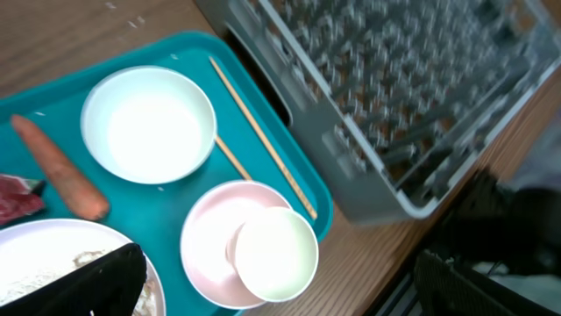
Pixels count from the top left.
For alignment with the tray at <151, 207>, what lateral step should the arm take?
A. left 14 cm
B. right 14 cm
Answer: A
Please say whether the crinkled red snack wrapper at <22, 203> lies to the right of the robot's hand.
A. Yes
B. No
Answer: B
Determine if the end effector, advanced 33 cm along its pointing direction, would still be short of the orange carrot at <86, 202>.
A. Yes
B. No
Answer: B
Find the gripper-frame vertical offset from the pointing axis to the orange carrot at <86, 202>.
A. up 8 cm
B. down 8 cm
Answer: B
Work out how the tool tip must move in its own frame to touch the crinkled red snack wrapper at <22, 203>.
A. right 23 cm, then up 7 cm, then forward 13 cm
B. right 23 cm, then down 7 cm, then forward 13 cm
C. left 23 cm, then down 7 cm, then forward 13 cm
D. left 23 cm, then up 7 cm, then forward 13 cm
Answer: C
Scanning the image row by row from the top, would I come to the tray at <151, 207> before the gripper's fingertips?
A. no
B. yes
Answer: B
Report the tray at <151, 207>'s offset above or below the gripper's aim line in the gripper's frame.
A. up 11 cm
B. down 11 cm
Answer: B
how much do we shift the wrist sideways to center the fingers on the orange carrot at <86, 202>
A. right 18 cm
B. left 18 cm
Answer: B
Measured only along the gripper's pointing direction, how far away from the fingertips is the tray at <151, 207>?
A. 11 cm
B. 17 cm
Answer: B
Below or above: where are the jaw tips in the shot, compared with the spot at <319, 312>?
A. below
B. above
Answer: B
